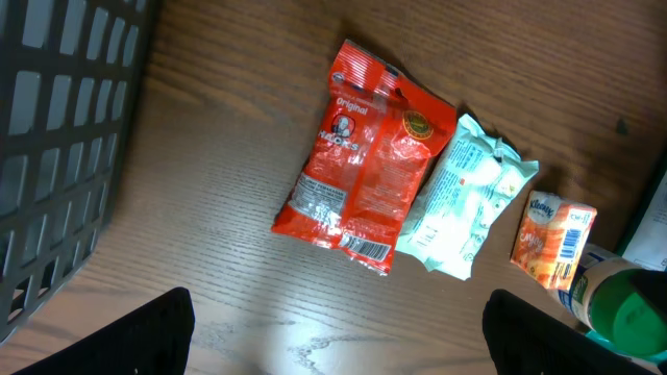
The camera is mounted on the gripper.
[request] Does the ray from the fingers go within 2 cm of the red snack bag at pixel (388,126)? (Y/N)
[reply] N.
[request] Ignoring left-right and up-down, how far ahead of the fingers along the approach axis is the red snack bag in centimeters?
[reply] 18.3 cm.
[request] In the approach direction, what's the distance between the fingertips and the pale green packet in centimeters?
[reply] 18.8 cm.
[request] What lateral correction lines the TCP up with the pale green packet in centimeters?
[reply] 12.2 cm to the right.
